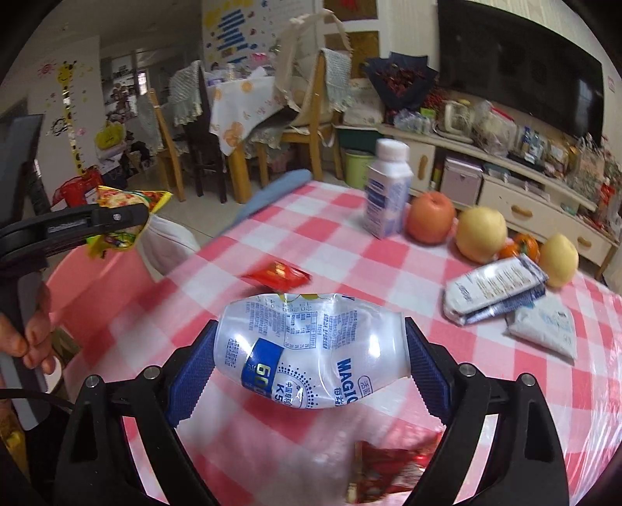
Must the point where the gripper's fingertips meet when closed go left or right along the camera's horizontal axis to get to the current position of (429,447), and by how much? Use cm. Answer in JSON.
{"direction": "right", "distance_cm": 8.9}

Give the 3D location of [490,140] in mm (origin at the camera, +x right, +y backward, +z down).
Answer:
(909, -865, -601)

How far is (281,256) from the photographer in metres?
0.32

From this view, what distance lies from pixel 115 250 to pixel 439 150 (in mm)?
1420

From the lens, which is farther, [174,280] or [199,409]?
[174,280]

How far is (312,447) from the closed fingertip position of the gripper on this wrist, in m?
0.11

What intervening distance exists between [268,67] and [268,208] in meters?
1.24

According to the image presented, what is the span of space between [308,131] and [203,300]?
123.6 centimetres

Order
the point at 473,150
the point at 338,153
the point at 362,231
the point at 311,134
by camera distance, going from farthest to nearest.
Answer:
the point at 338,153 > the point at 311,134 > the point at 473,150 > the point at 362,231

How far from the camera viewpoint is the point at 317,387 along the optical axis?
90 mm

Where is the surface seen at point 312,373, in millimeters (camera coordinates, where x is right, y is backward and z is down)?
(0, -93, 49)

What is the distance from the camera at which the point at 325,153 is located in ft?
5.54

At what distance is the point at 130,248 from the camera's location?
0.530 feet

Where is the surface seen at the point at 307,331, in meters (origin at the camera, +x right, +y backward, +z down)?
(-0.003, -0.104, 0.033)

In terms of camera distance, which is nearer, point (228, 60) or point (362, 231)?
point (362, 231)

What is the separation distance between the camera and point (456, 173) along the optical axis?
41.15 inches

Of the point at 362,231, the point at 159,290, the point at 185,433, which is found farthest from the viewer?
the point at 362,231

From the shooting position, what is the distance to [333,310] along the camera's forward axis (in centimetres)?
11.2

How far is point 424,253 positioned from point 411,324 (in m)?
0.24

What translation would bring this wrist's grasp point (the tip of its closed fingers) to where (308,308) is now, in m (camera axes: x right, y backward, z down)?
(-0.003, 0.016, -0.012)

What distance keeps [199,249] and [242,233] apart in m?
0.07

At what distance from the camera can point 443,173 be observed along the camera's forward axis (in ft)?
3.82

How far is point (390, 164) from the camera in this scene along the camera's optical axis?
27.2 centimetres

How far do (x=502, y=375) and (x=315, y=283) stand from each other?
23.4cm

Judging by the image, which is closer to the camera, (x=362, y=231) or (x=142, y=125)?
(x=362, y=231)

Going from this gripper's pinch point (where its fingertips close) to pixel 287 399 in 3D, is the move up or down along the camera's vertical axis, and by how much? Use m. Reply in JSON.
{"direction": "down", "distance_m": 0.023}

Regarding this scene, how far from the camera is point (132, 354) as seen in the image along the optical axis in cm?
19.1
